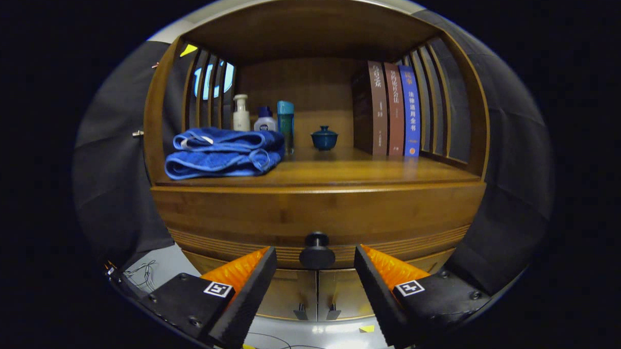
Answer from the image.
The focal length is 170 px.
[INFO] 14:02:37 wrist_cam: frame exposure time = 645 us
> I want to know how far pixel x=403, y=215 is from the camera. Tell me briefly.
Estimated at 17.0 cm.
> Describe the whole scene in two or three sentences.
A wide-angle view shows a wooden cabinet with an open shelf, a drawer with a dark knob, and doors below. On the shelf are folded blue towels, a few bottles, a small lidded blue pot and some upright books. A gripper with two orange-and-black fingers reaches in from the bottom, and dark fabric hangs on both sides.
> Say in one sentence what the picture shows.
A two-fingered gripper is in front of a wooden cabinet whose open shelf holds towels, bottles, a lidded pot and books.
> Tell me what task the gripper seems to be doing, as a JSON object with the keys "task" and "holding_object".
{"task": "approaching a wooden cabinet, possibly to open its drawer by the knob", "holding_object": false}
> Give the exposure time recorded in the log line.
645 us
